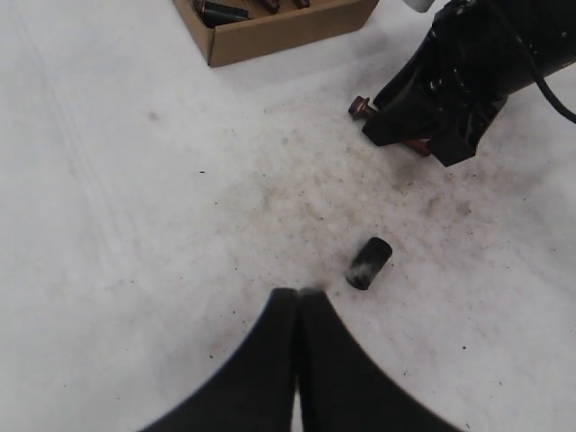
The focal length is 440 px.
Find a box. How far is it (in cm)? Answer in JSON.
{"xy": [288, 31], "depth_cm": 35.1}
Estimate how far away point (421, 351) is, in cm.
29.1
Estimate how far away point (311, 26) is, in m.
0.36
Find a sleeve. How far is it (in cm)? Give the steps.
Pixel: (369, 263)
Endpoints: (351, 286), (384, 241)
Size in pixels = sqrt((384 - 351)^2 + (286 - 241)^2) = 56 px
Real size ≈ 3.7 cm
Depth = focal length * real size / size in pixels = 440 * 3.7 / 56 = 29.1 cm
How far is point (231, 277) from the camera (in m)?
0.28
